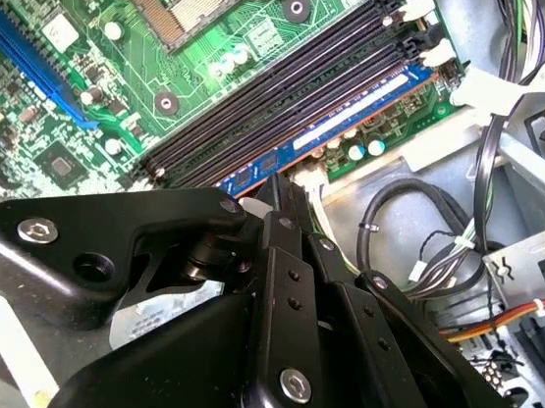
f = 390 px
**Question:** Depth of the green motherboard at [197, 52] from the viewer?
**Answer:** Approximately 178 mm.

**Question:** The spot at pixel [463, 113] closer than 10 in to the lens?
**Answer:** yes

